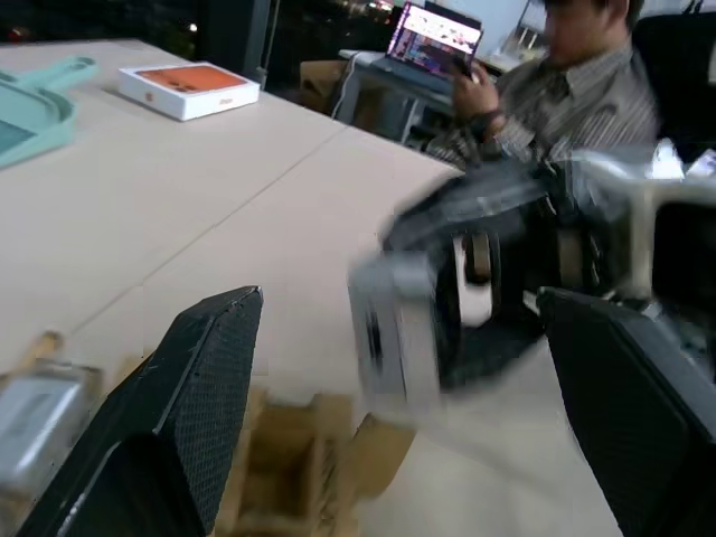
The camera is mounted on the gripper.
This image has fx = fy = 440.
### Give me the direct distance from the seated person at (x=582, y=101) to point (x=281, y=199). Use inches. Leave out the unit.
32.0

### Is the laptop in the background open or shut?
The laptop is open, with its screen lit.

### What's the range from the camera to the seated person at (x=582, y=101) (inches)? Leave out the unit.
37.5

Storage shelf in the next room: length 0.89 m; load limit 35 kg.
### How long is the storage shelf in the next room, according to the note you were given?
The storage shelf is 0.89 m long.

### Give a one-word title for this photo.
Workspace

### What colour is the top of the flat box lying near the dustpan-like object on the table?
Orange with a white border

